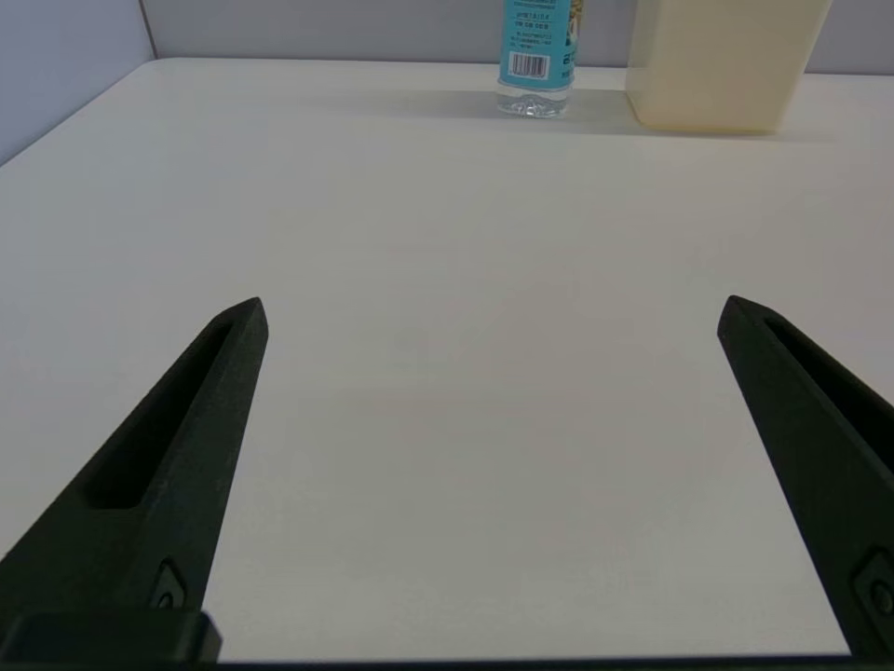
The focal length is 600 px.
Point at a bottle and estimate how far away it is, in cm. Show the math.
Location: (540, 35)
Opposite edges: (501, 54), (574, 60)
Size in pixels = sqrt((574 - 501)**2 + (60 - 54)**2) = 73 px
Actual size ~ 5.5 cm
Depth = focal length * actual size / size in pixels = 600 * 5.5 / 73 = 45.2 cm
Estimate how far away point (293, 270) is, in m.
0.318
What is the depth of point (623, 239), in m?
0.346
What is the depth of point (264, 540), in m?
0.200
